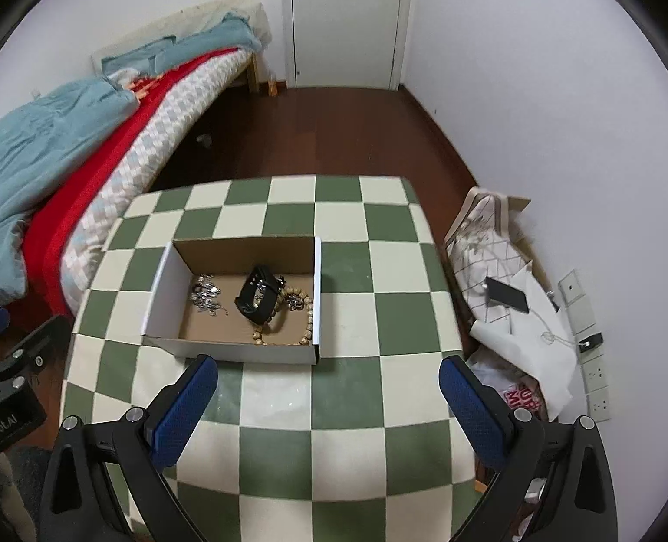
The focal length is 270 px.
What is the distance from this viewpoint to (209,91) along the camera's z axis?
0.839 meters

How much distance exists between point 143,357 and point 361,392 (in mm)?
269

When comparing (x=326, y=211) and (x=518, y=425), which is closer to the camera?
(x=518, y=425)

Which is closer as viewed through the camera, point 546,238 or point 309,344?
point 309,344

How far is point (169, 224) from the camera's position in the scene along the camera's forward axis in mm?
380

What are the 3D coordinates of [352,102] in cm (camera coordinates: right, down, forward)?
(14.0, -120.8, 164.7)

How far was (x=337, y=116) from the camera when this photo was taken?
4.903 ft

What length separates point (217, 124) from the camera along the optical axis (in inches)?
57.06

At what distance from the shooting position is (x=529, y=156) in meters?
0.680

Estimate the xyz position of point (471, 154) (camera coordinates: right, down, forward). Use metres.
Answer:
(0.656, -0.563, 1.072)

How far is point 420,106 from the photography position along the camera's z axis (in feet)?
5.094

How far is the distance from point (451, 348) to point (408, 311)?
2.77 inches

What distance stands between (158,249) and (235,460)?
12.60 inches

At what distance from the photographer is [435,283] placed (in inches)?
13.20

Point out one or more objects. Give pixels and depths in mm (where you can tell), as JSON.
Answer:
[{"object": "open cardboard box", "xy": [165, 281], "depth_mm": 256}, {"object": "wooden bead bracelet", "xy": [307, 320]}, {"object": "black watch band", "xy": [257, 294]}, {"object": "black phone", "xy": [505, 295], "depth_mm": 596}, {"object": "green-and-cream checkered table", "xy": [347, 420], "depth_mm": 243}, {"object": "bag", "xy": [482, 238], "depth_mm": 697}]

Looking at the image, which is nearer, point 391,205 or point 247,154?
point 391,205

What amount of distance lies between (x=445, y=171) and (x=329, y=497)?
1.401 metres

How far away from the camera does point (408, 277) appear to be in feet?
1.112
